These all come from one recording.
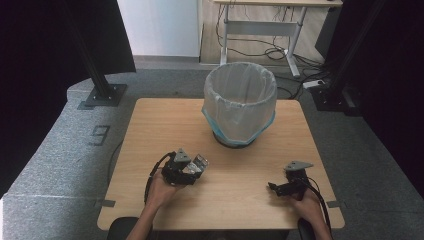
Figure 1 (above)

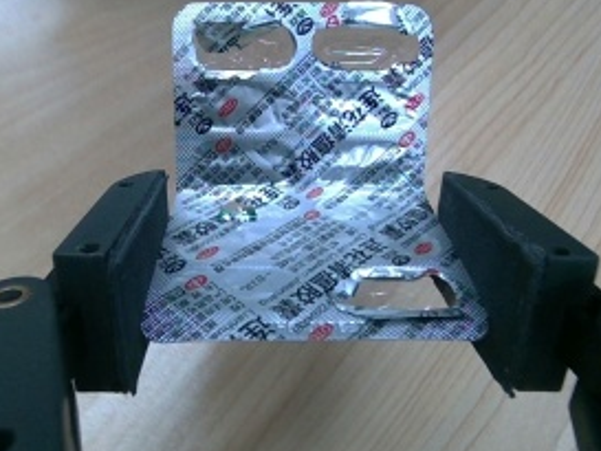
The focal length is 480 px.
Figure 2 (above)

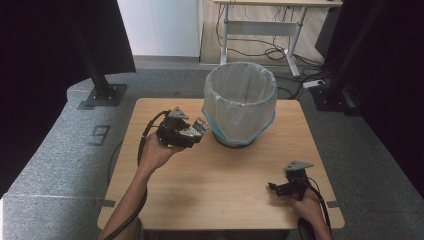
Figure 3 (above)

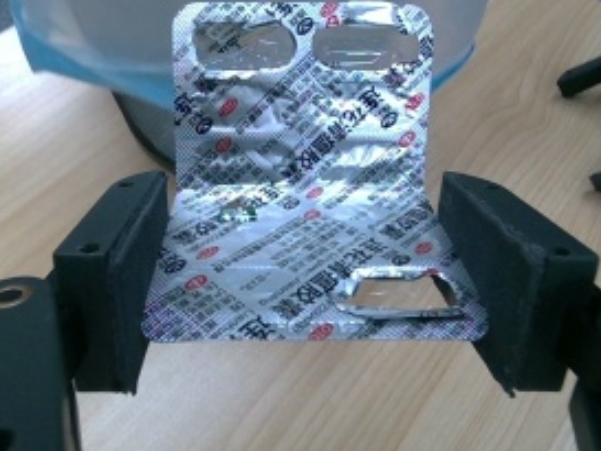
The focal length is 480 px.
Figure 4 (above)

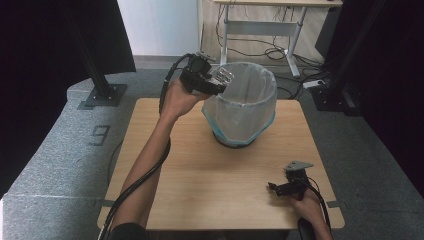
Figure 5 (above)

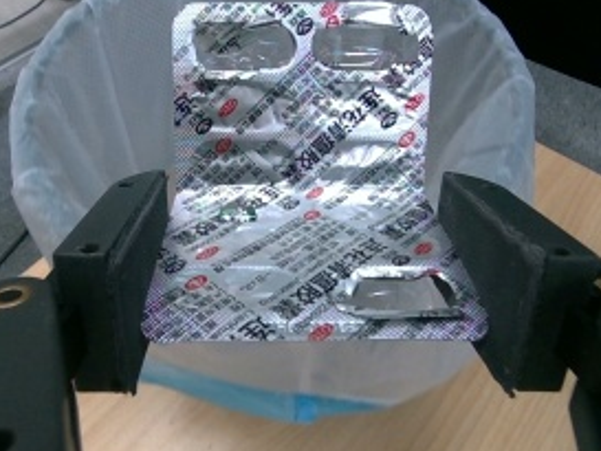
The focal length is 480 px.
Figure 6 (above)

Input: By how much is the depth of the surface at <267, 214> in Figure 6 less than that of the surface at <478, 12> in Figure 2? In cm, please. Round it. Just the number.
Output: 12
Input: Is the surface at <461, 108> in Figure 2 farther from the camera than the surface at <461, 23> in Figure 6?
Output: no
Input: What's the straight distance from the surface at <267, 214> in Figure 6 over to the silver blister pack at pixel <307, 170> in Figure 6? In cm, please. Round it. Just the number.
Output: 2
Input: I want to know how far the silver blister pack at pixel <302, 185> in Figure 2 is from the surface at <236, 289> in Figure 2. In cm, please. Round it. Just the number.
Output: 4
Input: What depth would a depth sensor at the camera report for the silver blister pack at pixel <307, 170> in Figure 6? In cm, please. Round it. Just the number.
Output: 13
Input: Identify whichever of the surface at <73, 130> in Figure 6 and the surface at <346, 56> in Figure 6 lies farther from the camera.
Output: surface at <73, 130> in Figure 6
